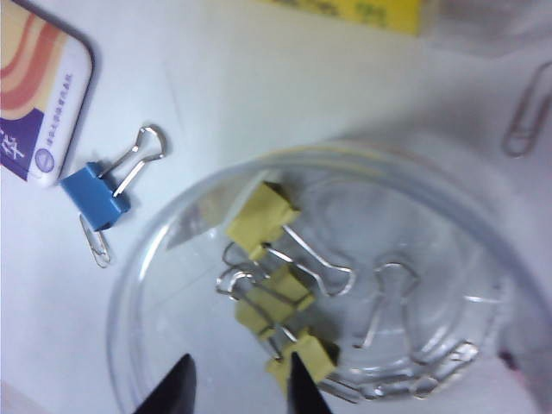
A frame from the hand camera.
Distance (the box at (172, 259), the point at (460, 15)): 13.7 centimeters
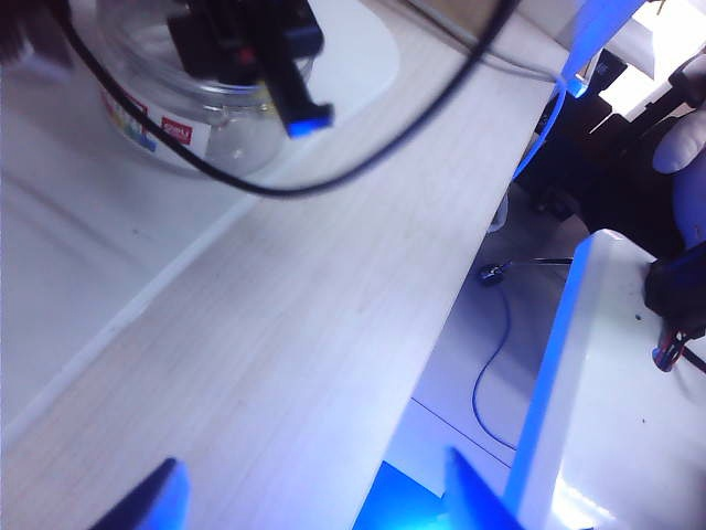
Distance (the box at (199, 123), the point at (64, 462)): 17.1 centimeters
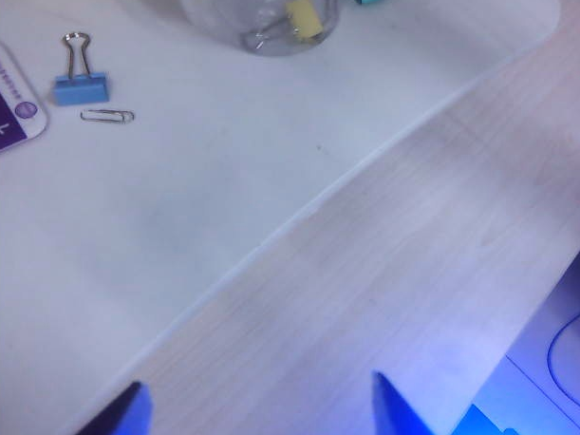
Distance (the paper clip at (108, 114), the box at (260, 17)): 11.6 centimeters
